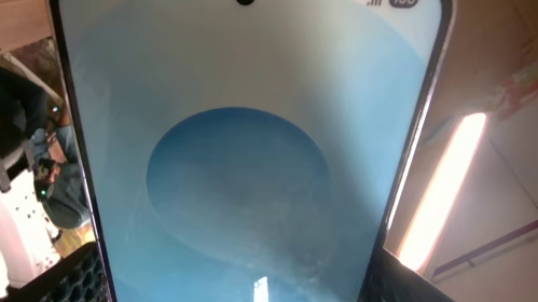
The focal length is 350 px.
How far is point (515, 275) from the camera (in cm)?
227.2
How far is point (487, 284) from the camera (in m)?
2.328
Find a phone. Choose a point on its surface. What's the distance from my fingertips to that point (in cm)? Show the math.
Where the fingertips would meet: at (233, 261), depth ≈ 9.5 cm
Phone: at (249, 66), depth ≈ 6.4 cm
Forward = object depth - fingertip depth = 6.4 - 9.5 = -3.1 cm
Right of the fingertips ≈ 0.3 cm
Down from the fingertips ≈ -4.7 cm
Total distance = sqrt(forward^2 + right^2 + down^2) = sqrt((-3.1)^2 + 0.3^2 + (-4.7)^2) = 5.6 cm
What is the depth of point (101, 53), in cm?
6.4
